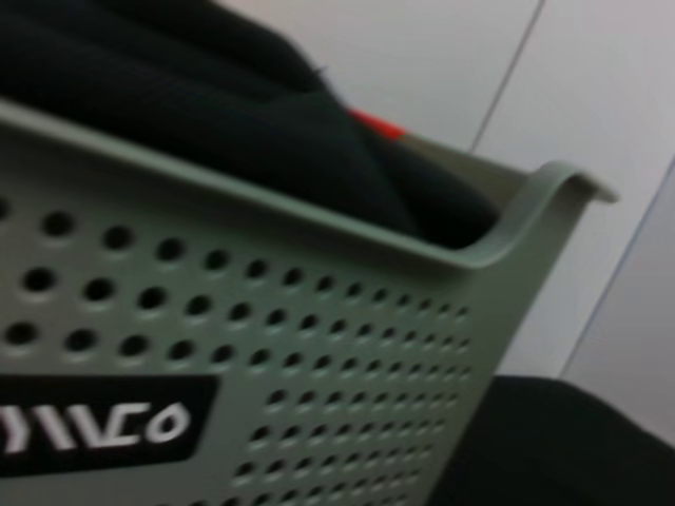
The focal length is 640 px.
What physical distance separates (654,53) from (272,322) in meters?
0.638

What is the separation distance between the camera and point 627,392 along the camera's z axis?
0.800 metres

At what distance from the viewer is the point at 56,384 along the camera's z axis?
12.7 cm

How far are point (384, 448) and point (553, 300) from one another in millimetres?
563

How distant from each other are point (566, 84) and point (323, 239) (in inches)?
19.67

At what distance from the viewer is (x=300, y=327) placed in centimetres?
16.3

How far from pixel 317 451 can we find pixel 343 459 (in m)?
0.014

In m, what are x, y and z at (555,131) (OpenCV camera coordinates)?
(0.207, -0.115, 0.595)

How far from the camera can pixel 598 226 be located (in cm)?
71.8

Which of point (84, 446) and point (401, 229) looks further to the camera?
point (401, 229)

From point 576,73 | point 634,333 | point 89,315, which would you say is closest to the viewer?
point 89,315

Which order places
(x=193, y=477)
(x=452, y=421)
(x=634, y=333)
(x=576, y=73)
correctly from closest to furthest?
(x=193, y=477) < (x=452, y=421) < (x=576, y=73) < (x=634, y=333)

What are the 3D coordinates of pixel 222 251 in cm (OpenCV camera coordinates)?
(-2.4, -0.1, 13.9)

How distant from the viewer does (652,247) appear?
0.797 metres

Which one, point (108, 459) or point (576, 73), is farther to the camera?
point (576, 73)

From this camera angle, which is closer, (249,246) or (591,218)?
(249,246)

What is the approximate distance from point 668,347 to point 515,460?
391 mm

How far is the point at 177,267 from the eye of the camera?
0.432 feet

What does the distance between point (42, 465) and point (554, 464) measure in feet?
1.568

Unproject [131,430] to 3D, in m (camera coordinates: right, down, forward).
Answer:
(-0.044, 0.039, 0.143)

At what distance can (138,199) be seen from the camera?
0.395ft

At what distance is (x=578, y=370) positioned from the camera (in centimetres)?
82.2

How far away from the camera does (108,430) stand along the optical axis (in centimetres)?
13.9
